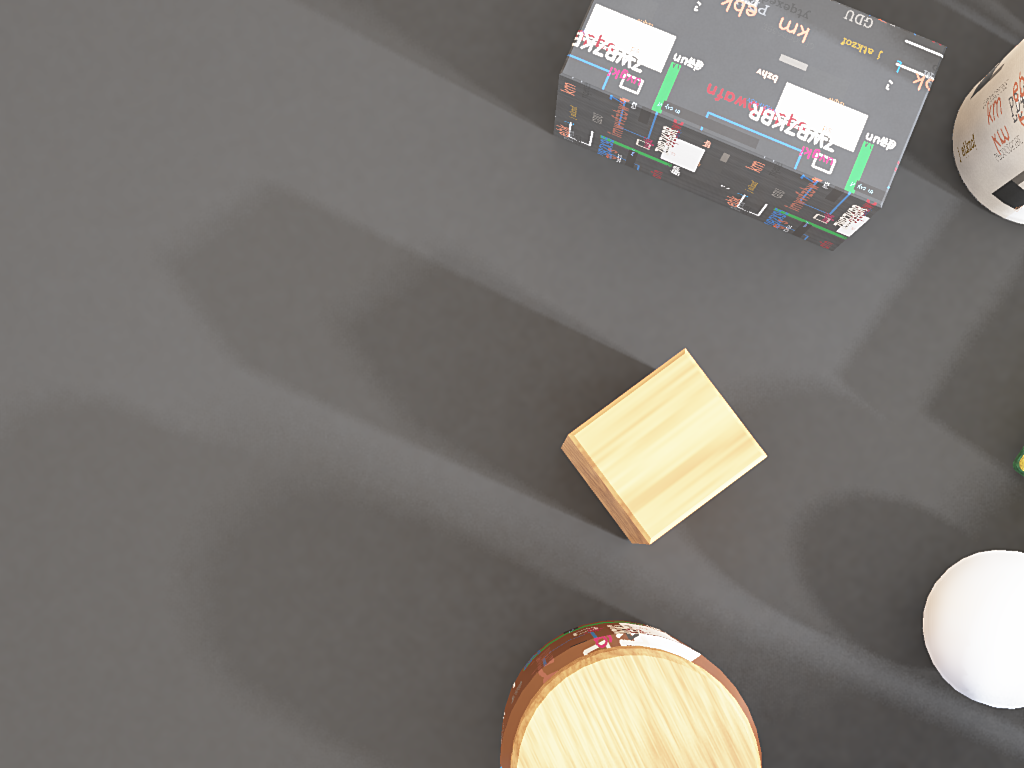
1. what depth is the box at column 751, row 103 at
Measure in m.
0.477
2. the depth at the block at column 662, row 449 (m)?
0.465
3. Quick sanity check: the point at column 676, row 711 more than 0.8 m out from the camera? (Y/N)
N
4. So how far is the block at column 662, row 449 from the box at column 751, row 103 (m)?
0.124
